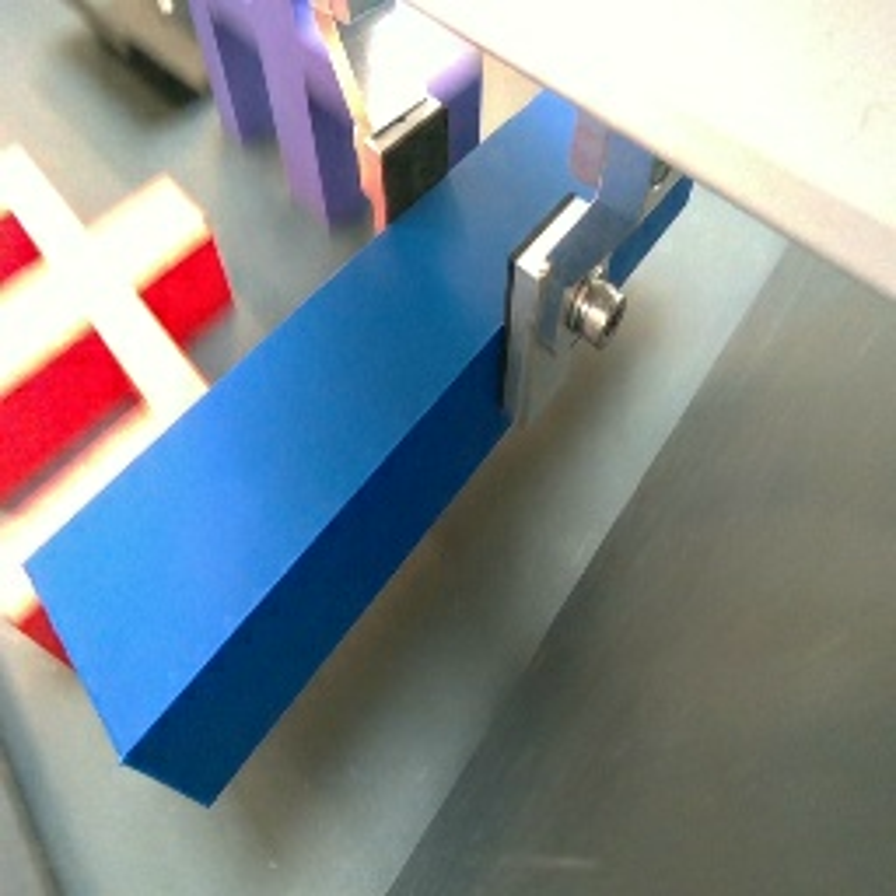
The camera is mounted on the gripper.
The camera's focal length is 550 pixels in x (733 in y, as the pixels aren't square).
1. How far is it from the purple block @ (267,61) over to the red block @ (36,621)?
Straight line: 17.2 cm.
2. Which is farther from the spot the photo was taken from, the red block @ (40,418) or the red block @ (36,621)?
My answer is the red block @ (40,418).
